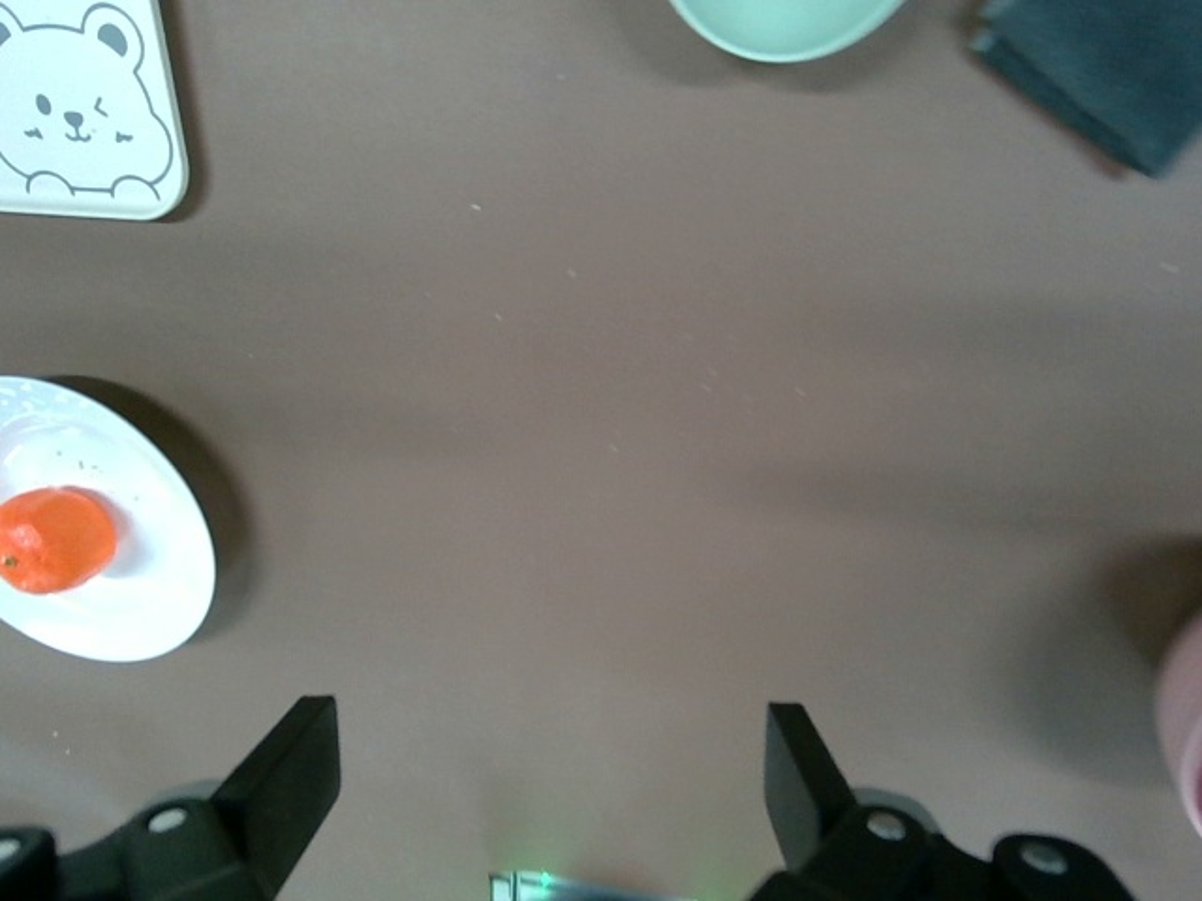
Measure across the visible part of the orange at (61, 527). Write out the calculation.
Actual size ≈ 6.9 cm
Edge pixels: (61, 488), (61, 590)
Size in the image = 590 − 488 = 102 px
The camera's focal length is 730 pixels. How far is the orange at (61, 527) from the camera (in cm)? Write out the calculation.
Distance = focal length × actual size / size in the image = 730 × 6.9 / 102 = 49.4 cm
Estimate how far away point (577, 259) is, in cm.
41.6
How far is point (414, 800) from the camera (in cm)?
61.3
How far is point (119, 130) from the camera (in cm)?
41.8
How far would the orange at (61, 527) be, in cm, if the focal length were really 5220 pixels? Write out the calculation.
Distance = focal length × actual size / size in the image = 5220 × 6.9 / 102 = 353.1 cm
